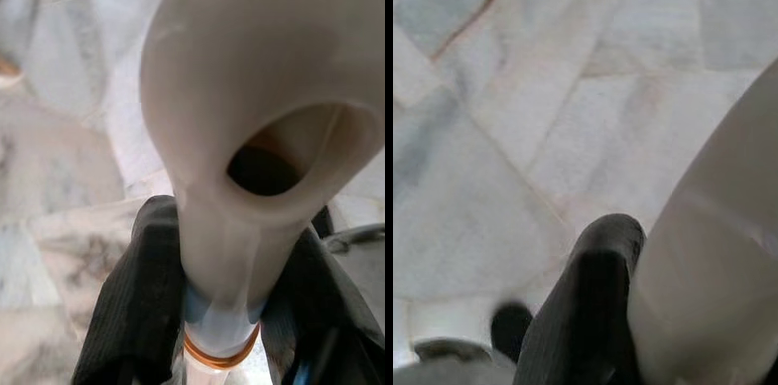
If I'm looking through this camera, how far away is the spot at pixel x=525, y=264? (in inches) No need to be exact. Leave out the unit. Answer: 26
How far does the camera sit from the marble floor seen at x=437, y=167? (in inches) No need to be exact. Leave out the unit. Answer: 26
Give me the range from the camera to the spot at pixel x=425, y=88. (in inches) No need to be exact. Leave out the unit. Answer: 27
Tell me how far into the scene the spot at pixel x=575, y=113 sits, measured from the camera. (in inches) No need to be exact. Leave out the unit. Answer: 27
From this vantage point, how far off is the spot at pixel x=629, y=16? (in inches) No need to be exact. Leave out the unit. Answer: 28
